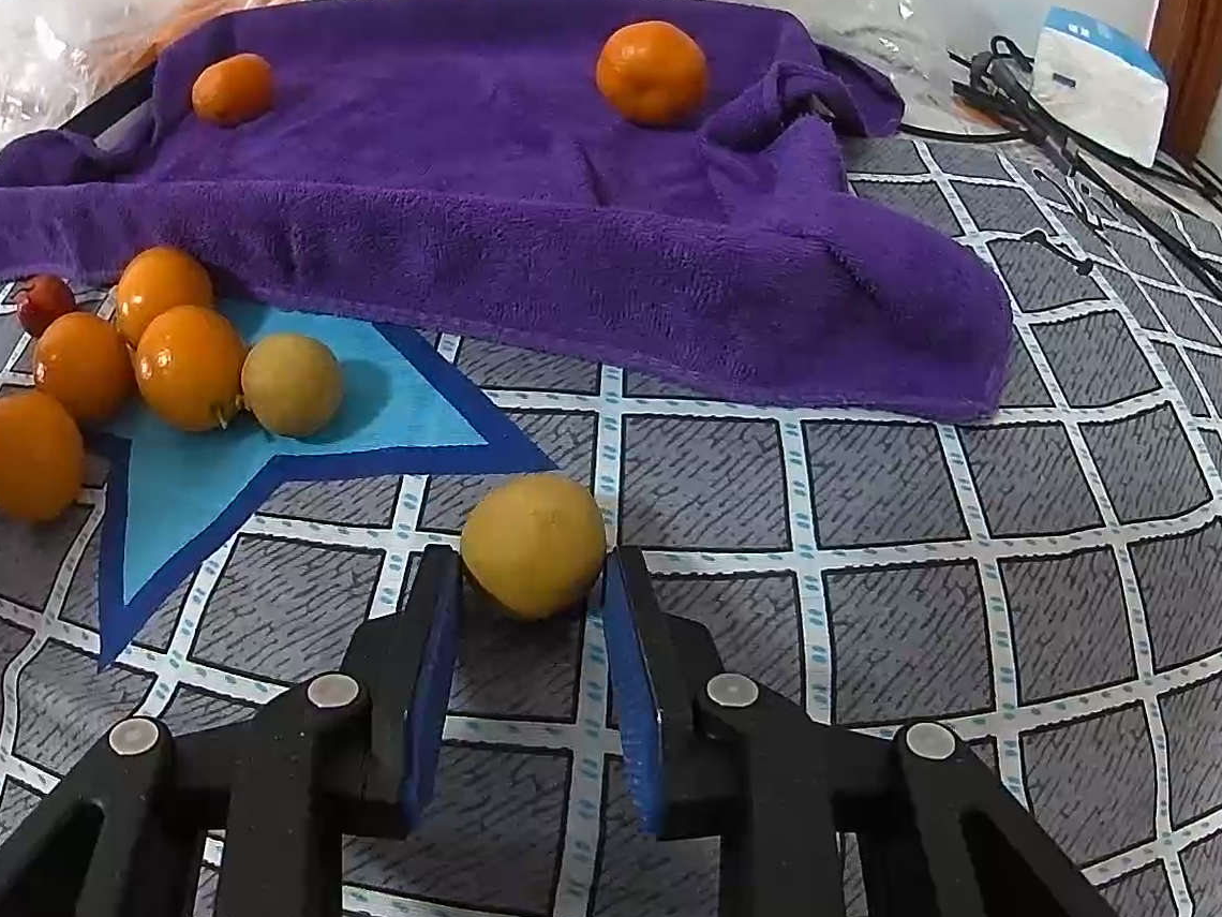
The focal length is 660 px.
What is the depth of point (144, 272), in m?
0.164
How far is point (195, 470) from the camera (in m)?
0.151
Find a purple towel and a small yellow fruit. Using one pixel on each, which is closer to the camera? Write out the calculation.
Purple towel: pixel (438, 168), depth: about 22.4 cm
Small yellow fruit: pixel (533, 536), depth: about 11.2 cm
Compare the depths: 11.2 < 22.4
Closer to the camera: small yellow fruit
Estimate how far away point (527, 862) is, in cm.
8.9
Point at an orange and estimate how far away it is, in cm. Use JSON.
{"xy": [653, 71], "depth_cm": 21.5}
